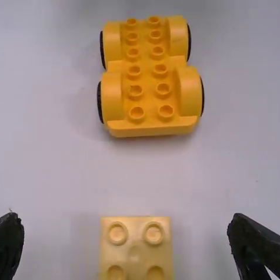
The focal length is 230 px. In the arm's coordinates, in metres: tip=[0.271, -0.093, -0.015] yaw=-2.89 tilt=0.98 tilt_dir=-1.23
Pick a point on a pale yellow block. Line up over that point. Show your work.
Pale yellow block: pixel (134, 250)
Spot straight below the gripper: (125, 229)
Error right in the image ~ 0.004 m
Error up in the image ~ -0.009 m
Image right, in the arm's axes = (cos(yaw), sin(yaw)) = (cos(-2.89), sin(-2.89)) = (-0.969, -0.249)
Image up, in the arm's axes = (-sin(yaw), cos(yaw)) = (0.249, -0.969)
Move = error right * image right + error up * image up = 0.004 * (-0.969, -0.249) + (-0.009) * (0.249, -0.969) = (-0.006, 0.008) m
New position = tip + move = (0.271, -0.093) + (-0.006, 0.008) = (0.265, -0.085) m
Length of the move = sqrt((-0.006)**2 + 0.008**2) = 0.010 m
Lined up before moving (within 0.02 m)? 0.010 < 0.02, so yes
